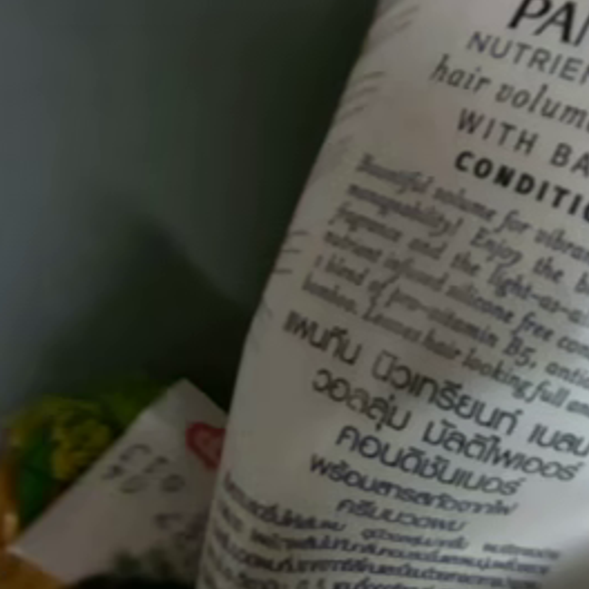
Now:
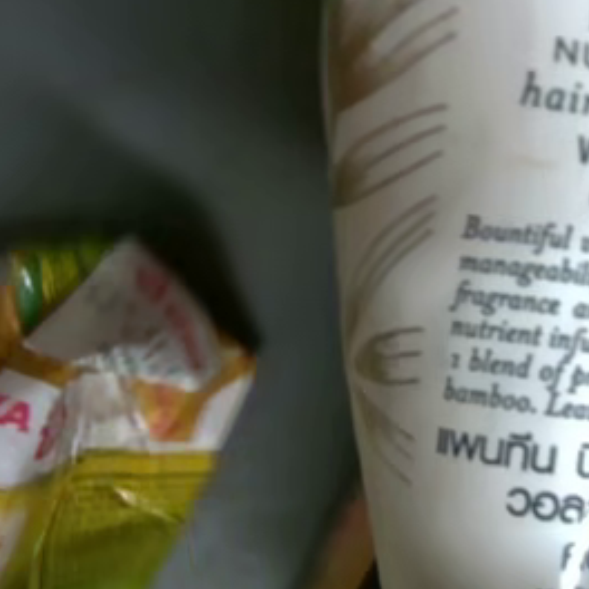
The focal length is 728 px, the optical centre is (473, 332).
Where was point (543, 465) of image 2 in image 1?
moved
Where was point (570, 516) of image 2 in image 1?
moved
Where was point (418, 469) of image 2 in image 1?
moved
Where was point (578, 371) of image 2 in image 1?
moved
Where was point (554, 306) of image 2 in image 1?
moved
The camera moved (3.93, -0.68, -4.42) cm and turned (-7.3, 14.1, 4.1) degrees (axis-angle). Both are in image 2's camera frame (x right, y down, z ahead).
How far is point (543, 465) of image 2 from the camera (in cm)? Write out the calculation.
Same point in image 1: it moved, so can't triangulate
Estimated depth ~ 5.5 cm
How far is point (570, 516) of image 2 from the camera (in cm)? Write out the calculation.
Same point in image 1: it moved, so can't triangulate
Estimated depth ~ 5.6 cm
